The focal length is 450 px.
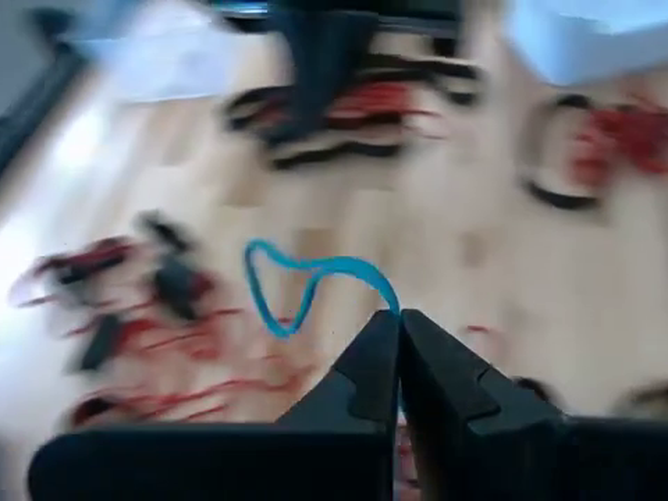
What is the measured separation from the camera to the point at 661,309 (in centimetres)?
31.9

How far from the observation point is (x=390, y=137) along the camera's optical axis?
446 mm

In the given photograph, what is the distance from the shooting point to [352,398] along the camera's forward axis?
63 mm

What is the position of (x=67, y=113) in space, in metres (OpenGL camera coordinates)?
(-0.301, 0.155, -0.525)

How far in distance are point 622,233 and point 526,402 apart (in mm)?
366

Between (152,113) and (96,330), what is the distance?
0.261m

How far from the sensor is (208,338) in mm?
351

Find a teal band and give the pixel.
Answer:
[305, 283]

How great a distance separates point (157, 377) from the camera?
0.339m

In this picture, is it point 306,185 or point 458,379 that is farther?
point 306,185

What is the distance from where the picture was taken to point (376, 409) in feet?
0.196

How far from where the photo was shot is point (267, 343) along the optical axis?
0.345m

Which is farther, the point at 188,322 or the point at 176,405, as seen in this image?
the point at 188,322

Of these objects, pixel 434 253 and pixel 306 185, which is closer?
pixel 434 253

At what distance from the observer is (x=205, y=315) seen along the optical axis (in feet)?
1.187

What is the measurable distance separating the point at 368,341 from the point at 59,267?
40.3cm

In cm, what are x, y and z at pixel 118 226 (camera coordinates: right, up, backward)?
(-19.7, 2.2, -42.6)

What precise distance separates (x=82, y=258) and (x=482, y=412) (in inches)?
16.11
